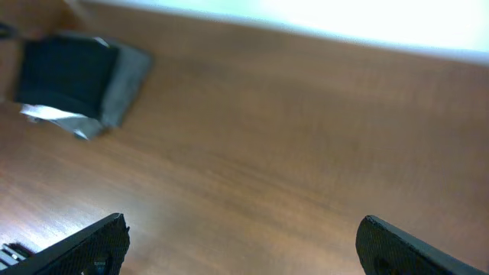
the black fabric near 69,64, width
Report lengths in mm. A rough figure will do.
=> 226 mm
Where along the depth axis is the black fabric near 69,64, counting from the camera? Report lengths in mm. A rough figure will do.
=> 628 mm
